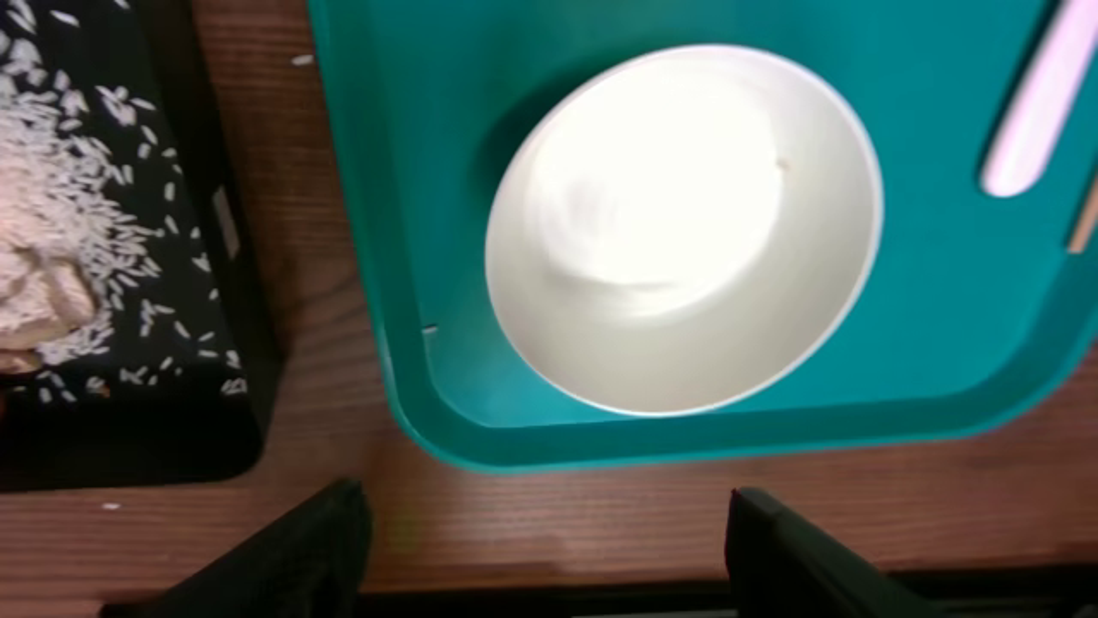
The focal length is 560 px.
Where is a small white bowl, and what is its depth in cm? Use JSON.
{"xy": [688, 206], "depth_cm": 20.7}
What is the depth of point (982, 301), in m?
0.24
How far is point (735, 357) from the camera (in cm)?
20.2
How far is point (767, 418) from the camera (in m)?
0.26
